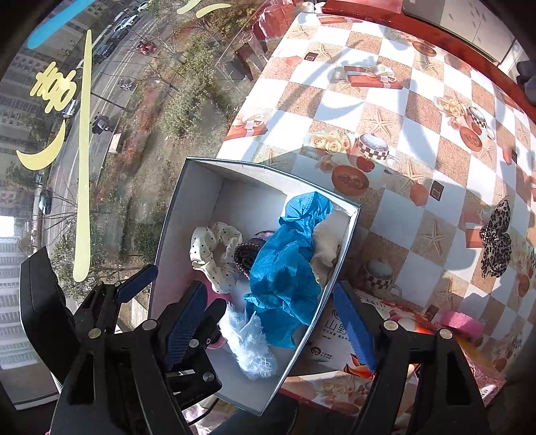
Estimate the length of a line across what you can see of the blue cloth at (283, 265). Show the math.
Real size ≈ 6.0 cm
Edges: (255, 258), (312, 273)
Size in the image = √((312 - 255)² + (273 - 258)²) = 59 px
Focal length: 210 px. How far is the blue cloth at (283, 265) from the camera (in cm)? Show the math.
Depth = focal length · real size / size in the image = 210 · 6.0 / 59 = 21.4 cm
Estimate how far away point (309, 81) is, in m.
0.27
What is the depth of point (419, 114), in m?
0.22
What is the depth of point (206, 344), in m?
0.13
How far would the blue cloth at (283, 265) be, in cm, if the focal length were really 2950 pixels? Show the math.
Depth = focal length · real size / size in the image = 2950 · 6.0 / 59 = 300.0 cm
